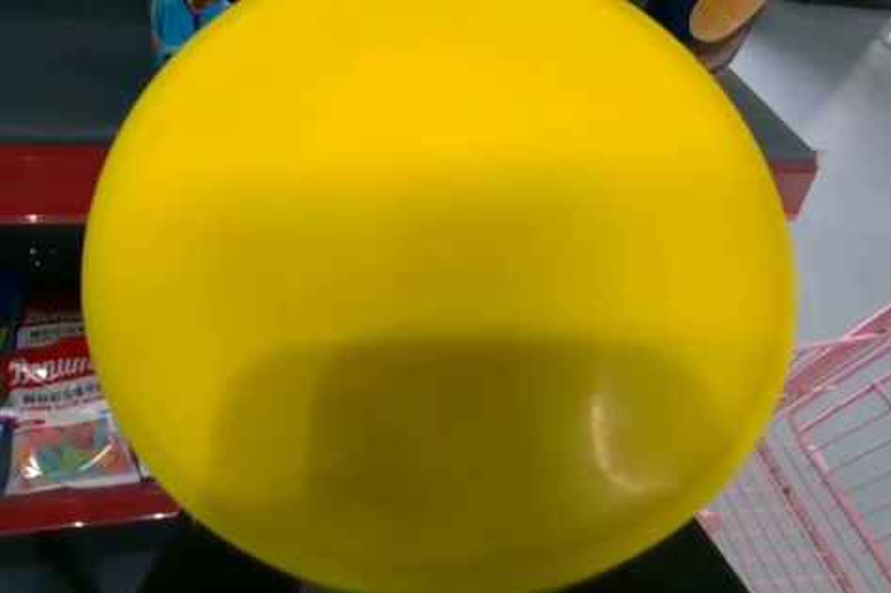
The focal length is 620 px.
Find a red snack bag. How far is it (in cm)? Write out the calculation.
Pixel: (70, 452)
Edge pixels: (60, 342), (73, 486)
Span in the image = √((73 − 60)² + (486 − 342)²) = 145 px
Actual span ≈ 16.4 cm
Depth = focal length × actual span / span in the image = 620 × 16.4 / 145 = 70.1 cm
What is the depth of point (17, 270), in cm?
77.8
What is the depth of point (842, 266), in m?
1.80
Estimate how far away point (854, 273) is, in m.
1.79
